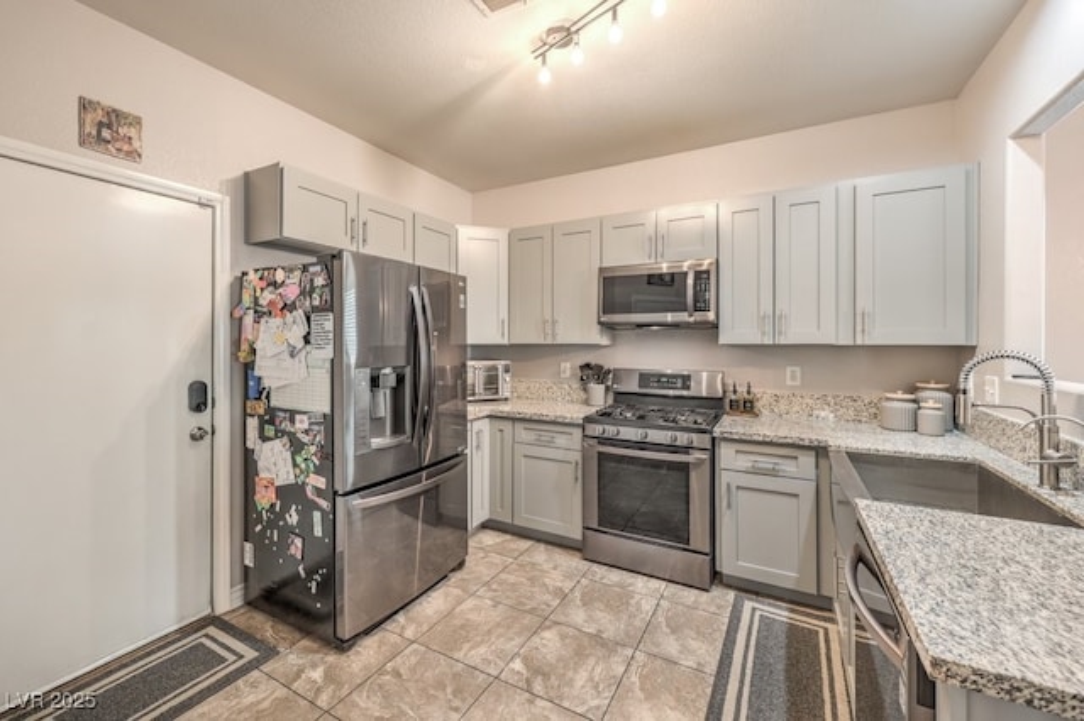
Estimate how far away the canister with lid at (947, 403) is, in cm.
232.4
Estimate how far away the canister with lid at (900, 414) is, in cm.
235.0
